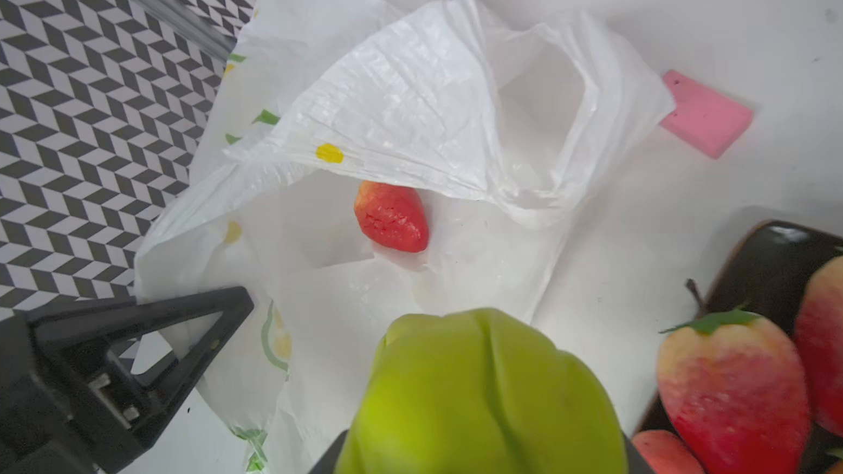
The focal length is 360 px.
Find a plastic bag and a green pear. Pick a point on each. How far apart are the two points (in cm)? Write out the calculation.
Plastic bag: at (382, 81), depth: about 16.1 cm
Green pear: at (483, 458), depth: about 6.4 cm
Offset in the image plane: about 10.6 cm
Depth offset = 16.1 - 6.4 = 9.7 cm
Distance = sqrt(offset in the image plane^2 + depth offset^2) = sqrt(10.6^2 + 9.7^2) = 14.4 cm
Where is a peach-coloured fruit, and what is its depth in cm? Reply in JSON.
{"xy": [660, 447], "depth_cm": 16.3}
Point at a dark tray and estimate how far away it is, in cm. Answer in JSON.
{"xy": [768, 271], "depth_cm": 18.8}
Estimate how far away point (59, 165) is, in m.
0.528
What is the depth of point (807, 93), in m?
0.215
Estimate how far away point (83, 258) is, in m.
0.555
